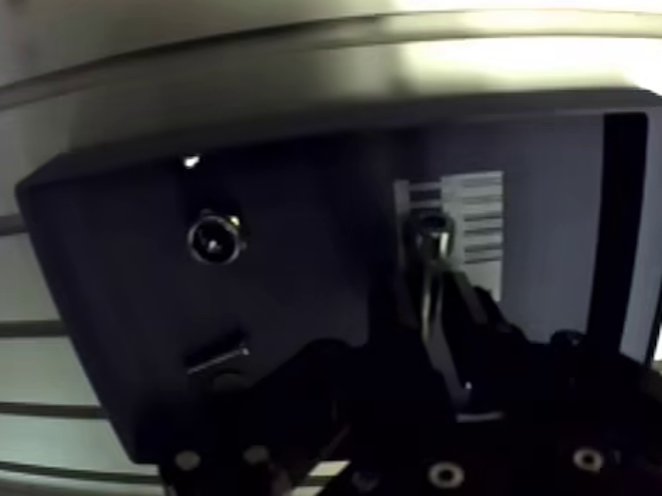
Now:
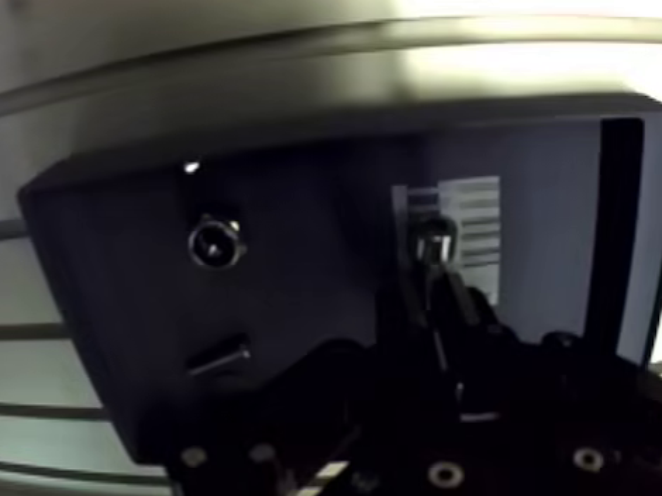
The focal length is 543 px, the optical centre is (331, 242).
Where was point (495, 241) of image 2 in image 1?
[497, 238]
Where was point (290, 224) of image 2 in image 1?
[290, 220]
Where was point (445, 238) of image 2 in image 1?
[443, 235]
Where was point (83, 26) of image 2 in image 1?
[81, 20]
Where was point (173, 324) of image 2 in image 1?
[172, 321]
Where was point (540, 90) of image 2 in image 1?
[542, 85]
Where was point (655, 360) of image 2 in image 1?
[658, 357]
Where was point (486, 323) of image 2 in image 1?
[494, 321]
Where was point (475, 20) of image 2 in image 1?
[476, 14]
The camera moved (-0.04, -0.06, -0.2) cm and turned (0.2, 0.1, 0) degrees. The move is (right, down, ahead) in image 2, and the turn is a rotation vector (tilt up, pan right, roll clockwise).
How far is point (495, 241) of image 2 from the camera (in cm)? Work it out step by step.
Same point in image 1: (497, 238)
Lens distortion: small
Corrected for the turn = (497, 238) rotated by (-0.2, -0.1, 0) degrees = (496, 240)
Disparity in x = 496 - 495 = 1 px, too small to triangulate
Estimated depth ≈ 18.0 cm
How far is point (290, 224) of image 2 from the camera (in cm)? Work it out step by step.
Same point in image 1: (290, 220)
Lens distortion: small
Corrected for the turn = (290, 220) rotated by (-0.2, -0.1, 0) degrees = (289, 222)
Disparity in y = 222 - 224 = -2 px, too small to triangulate
Estimated depth ≈ 17.9 cm
